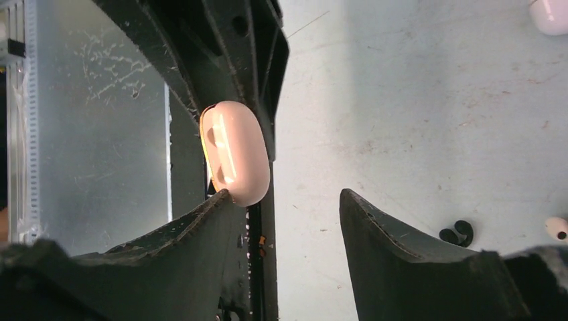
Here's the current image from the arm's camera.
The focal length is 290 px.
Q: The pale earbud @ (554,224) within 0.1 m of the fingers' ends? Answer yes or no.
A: no
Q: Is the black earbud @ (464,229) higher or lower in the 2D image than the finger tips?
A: lower
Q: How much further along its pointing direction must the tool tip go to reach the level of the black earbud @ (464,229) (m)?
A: 0.027 m
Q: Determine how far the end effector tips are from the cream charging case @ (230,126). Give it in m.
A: 0.045 m
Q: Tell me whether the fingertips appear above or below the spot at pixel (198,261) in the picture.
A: above
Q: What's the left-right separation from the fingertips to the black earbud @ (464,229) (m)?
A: 0.150 m to the right
